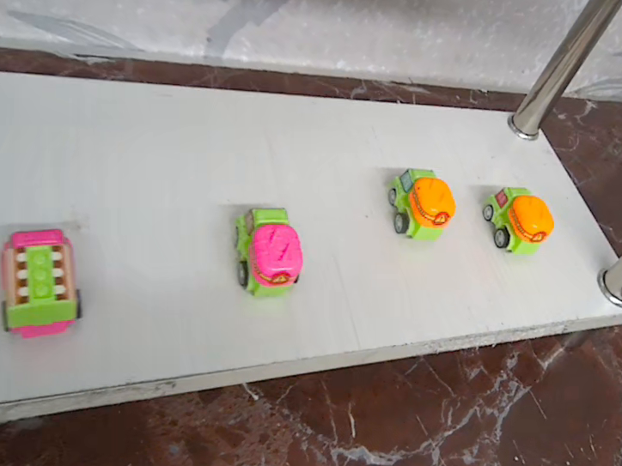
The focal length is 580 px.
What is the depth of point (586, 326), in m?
0.408
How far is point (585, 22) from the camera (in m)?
0.448
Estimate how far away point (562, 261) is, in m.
0.428
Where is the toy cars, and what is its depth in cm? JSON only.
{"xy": [266, 252], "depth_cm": 29.8}
